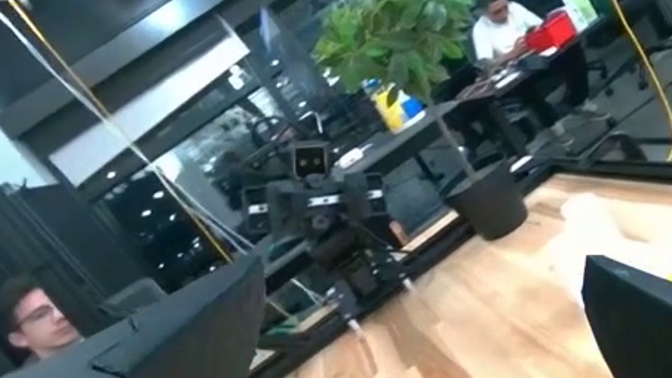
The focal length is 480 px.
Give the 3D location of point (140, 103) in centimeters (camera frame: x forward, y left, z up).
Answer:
(371.3, 143.3, 63.6)

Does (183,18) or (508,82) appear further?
(183,18)

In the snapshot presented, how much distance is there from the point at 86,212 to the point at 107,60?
1179 mm

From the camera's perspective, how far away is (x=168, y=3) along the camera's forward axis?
3.600 m

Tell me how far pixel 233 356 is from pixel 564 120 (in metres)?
3.586

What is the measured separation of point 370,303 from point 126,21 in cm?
349.9

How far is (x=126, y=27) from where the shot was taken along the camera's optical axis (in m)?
3.601

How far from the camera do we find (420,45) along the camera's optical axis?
62.6 centimetres

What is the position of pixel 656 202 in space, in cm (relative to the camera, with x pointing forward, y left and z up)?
(50.8, -36.2, -1.5)

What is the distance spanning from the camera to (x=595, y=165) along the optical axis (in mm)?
666

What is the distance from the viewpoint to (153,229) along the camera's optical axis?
3.782 meters

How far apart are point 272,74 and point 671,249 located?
354.8cm

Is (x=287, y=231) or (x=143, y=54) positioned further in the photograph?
(x=143, y=54)

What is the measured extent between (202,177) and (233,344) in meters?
3.843

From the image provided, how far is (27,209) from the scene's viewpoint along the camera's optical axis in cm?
262.7

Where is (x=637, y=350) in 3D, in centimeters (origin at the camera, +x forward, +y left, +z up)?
(8.2, -5.5, -3.0)

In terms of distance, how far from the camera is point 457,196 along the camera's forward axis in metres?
0.689

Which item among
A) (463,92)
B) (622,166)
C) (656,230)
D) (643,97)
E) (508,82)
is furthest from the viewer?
(643,97)

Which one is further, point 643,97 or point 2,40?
point 2,40

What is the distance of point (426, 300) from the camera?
684 millimetres

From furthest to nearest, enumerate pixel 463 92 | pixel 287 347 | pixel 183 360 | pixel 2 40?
pixel 2 40, pixel 463 92, pixel 287 347, pixel 183 360

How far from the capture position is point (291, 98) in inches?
149.03

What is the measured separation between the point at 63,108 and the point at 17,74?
0.353 m
